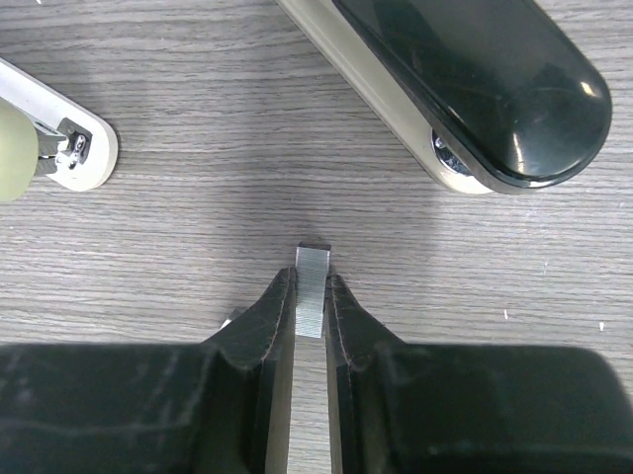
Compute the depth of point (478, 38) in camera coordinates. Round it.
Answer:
The range from the camera to point (478, 38) is 7 centimeters.
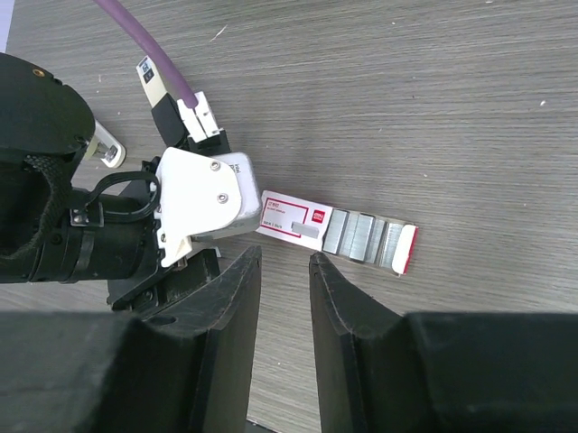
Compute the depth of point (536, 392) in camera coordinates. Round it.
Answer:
The range from the camera to point (536, 392) is 3 centimeters.
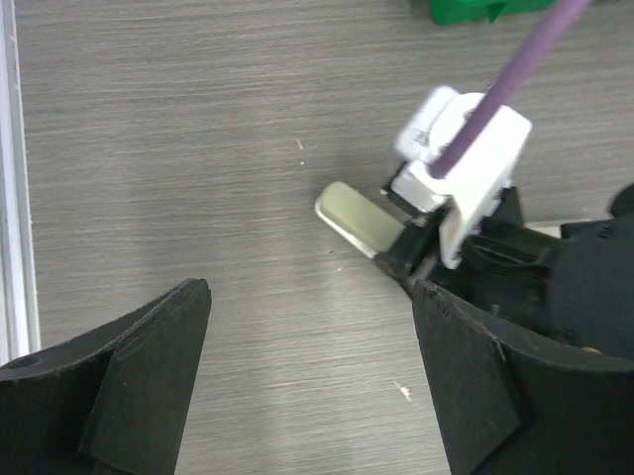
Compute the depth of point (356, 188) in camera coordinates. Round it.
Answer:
The range from the camera to point (356, 188) is 36 centimeters.
